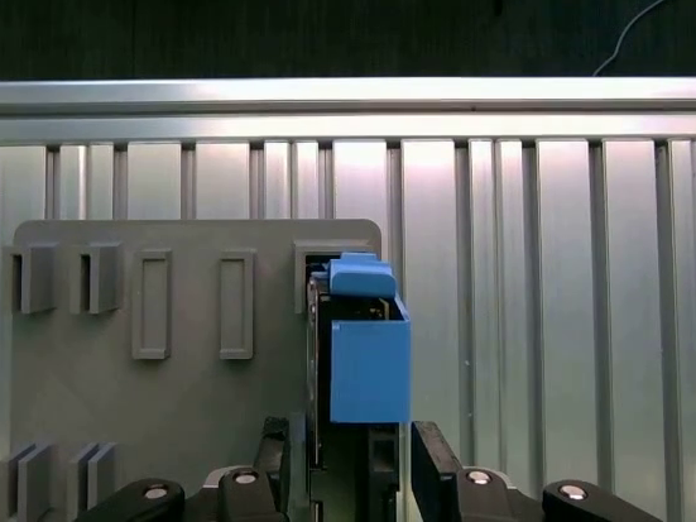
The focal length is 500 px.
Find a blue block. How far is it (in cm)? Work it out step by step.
Location: (368, 348)
Endpoints: (370, 321), (370, 422)
Size in pixels = 422 − 321 = 101 px
Physical size ≈ 2.5 cm
Depth = focal length × physical size ÷ size in pixels = 500 × 2.5 ÷ 101 = 12.4 cm
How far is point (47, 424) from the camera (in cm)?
27.4
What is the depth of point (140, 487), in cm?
10.0
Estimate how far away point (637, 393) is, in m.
0.29
